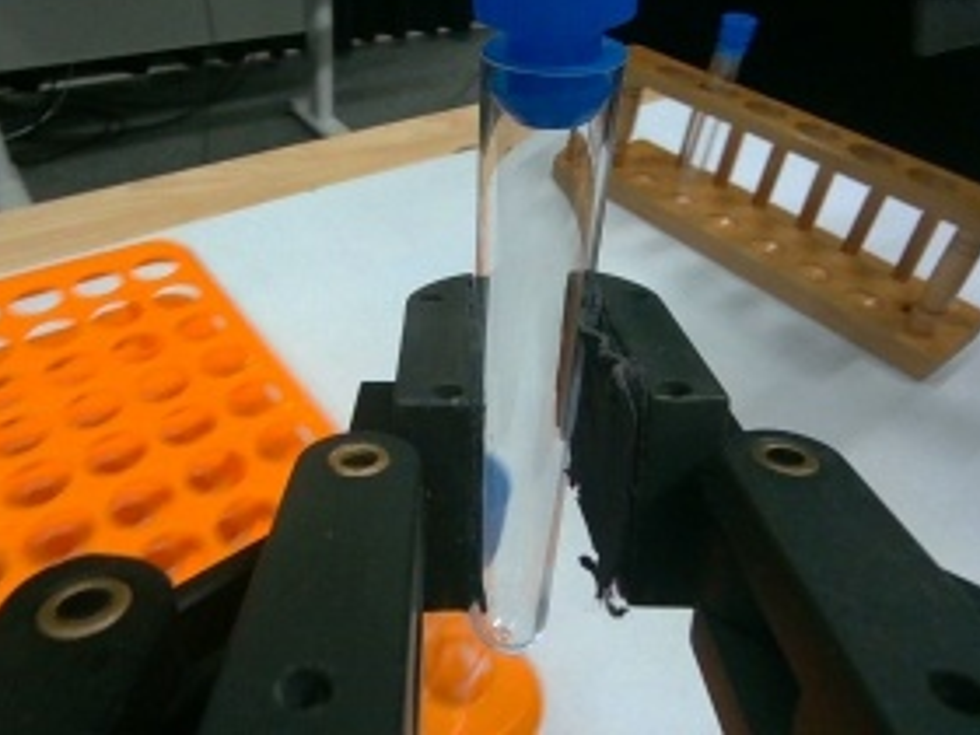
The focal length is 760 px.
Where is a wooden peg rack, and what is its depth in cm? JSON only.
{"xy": [894, 309], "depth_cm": 39.0}
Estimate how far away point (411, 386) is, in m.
0.078
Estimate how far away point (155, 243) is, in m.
0.318
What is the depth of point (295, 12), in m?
1.814
